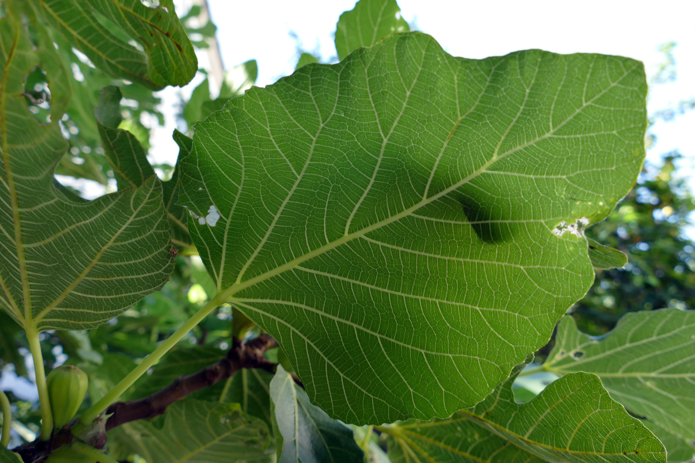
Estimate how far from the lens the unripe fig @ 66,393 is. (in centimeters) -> 18.8 cm
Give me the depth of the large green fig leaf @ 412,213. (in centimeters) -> 17.6 cm
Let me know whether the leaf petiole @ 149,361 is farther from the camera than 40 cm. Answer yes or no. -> no
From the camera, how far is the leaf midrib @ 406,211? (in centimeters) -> 17.6 cm
